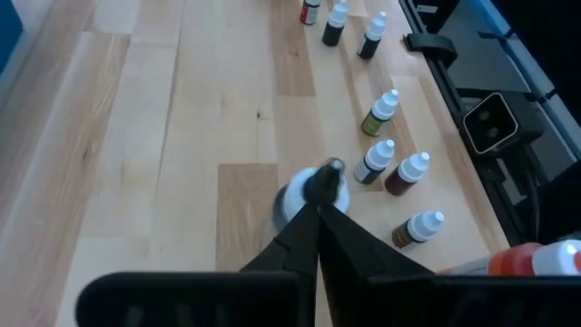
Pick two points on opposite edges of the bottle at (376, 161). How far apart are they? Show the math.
True span ≈ 1.8 cm
Endpoints: (366, 153), (385, 168)
Apparent span = √((385 − 366)² + (168 − 153)²) = 24 px
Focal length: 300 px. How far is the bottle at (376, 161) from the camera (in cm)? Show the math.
Depth = focal length × true span ÷ apparent span = 300 × 1.8 ÷ 24 = 22.5 cm
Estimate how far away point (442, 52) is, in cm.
34.9
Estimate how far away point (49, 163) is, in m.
0.210
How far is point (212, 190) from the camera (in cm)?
22.0
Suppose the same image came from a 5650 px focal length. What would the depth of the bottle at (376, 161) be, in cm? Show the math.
Depth = focal length × true span ÷ apparent span = 5650 × 1.8 ÷ 24 = 423.8 cm
